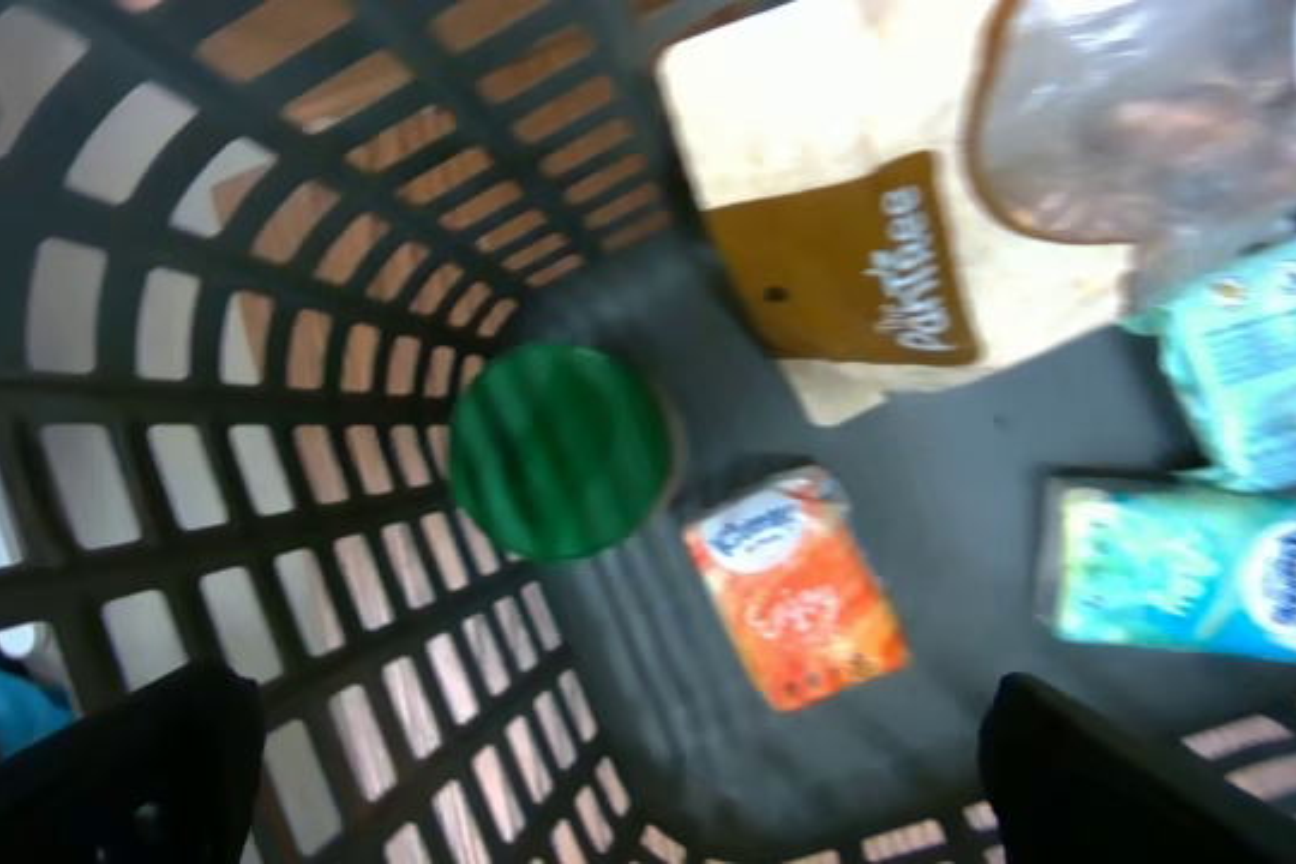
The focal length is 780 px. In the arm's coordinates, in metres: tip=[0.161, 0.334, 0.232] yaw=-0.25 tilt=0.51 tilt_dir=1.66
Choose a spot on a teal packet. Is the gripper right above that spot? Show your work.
Teal packet: at (1182, 565)
Where the gripper would land: (706, 545)
Error right in the picture: about 0.147 m
Error up in the picture: about -0.003 m
Picture right, in the arm's axes = (cos(yaw), sin(yaw)) = (cos(-0.25), sin(-0.25)) = (0.969, -0.247)
Picture up, in the arm's axes = (-sin(yaw), cos(yaw)) = (0.247, 0.969)
Move = error right * picture right + error up * picture up = 0.147 * (0.969, -0.247) + (-0.003) * (0.247, 0.969) = (0.142, -0.039) m
Goal = tip + move = (0.161, 0.334) + (0.142, -0.039) = (0.303, 0.295) m
Distance to move = sqrt(0.142^2 + (-0.039)^2) = 0.147 m
Lined up (within 0.02 m)? 0.147 >= 0.02, so no
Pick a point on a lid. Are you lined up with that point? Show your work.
Lid: at (558, 430)
Where the gripper would land: (706, 545)
Error right in the picture: about -0.039 m
Error up in the picture: about 0.037 m
Picture right, in the arm's axes = (cos(yaw), sin(yaw)) = (cos(-0.25), sin(-0.25)) = (0.969, -0.247)
Picture up, in the arm's axes = (-sin(yaw), cos(yaw)) = (0.247, 0.969)
Move = error right * picture right + error up * picture up = -0.039 * (0.969, -0.247) + 0.037 * (0.247, 0.969) = (-0.029, 0.045) m
Goal = tip + move = (0.161, 0.334) + (-0.029, 0.045) = (0.132, 0.379) m
Distance to move = sqrt((-0.029)^2 + 0.045^2) = 0.054 m
Lined up (within 0.02 m)? 0.054 >= 0.02, so no
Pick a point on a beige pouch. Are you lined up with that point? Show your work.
Beige pouch: at (906, 298)
Where the gripper would land: (706, 545)
Error right in the picture: about 0.058 m
Error up in the picture: about 0.075 m
Picture right, in the arm's axes = (cos(yaw), sin(yaw)) = (cos(-0.25), sin(-0.25)) = (0.969, -0.247)
Picture up, in the arm's axes = (-sin(yaw), cos(yaw)) = (0.247, 0.969)
Move = error right * picture right + error up * picture up = 0.058 * (0.969, -0.247) + 0.075 * (0.247, 0.969) = (0.075, 0.058) m
Goal = tip + move = (0.161, 0.334) + (0.075, 0.058) = (0.236, 0.392) m
Distance to move = sqrt(0.075^2 + 0.058^2) = 0.095 m
Lined up (within 0.02 m)? 0.095 >= 0.02, so no
